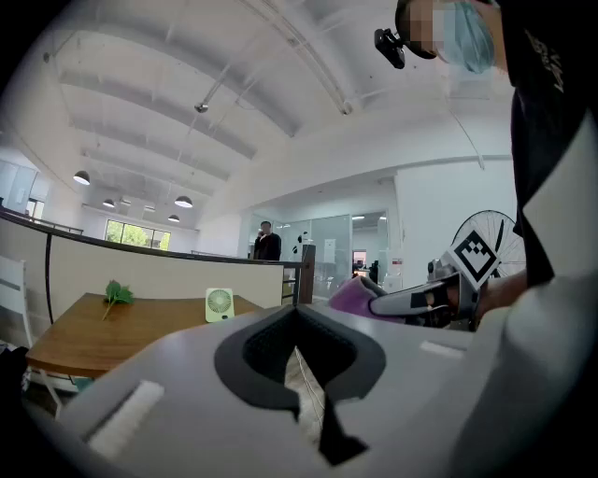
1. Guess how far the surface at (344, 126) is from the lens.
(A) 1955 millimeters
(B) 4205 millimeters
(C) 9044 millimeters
(A) 1955 millimeters
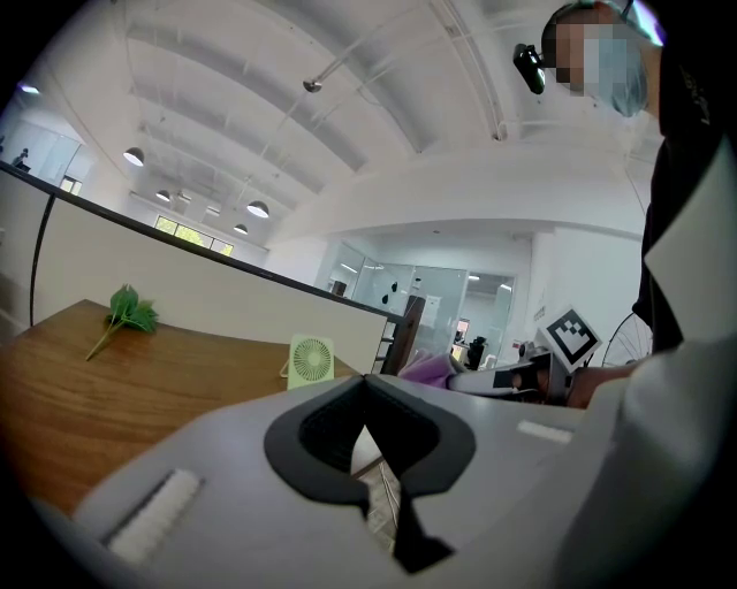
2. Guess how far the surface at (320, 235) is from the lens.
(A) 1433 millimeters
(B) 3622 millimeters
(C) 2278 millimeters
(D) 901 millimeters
(B) 3622 millimeters
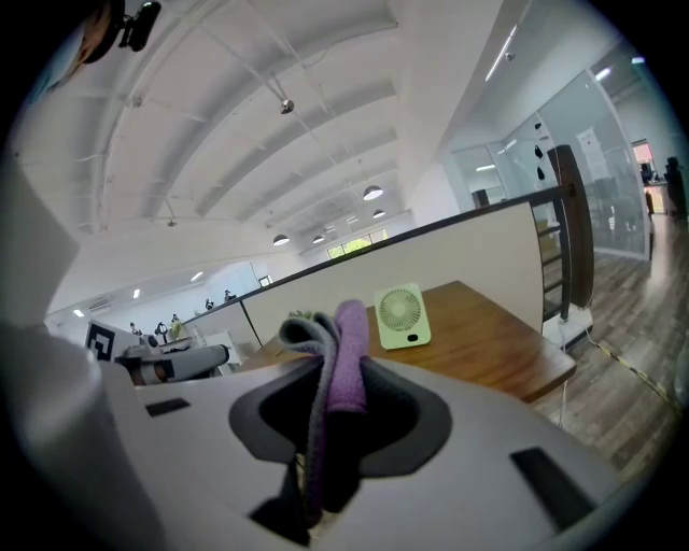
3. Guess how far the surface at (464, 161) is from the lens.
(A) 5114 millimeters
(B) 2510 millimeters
(B) 2510 millimeters
